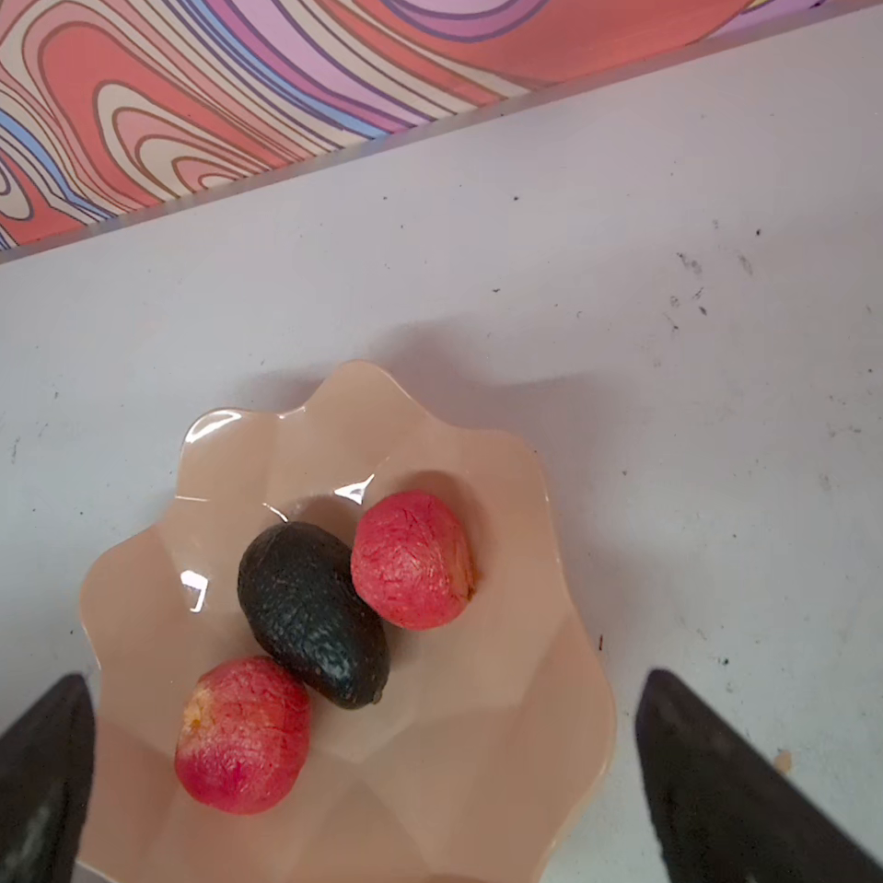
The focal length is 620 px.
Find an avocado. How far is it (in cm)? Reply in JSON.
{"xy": [319, 629], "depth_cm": 27.6}
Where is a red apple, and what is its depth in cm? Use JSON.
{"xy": [246, 717], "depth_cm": 26.3}
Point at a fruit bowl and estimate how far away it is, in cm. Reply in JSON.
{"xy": [430, 809], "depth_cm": 26.0}
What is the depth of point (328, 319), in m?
0.435
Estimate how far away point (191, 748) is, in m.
0.265
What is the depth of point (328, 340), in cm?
42.5
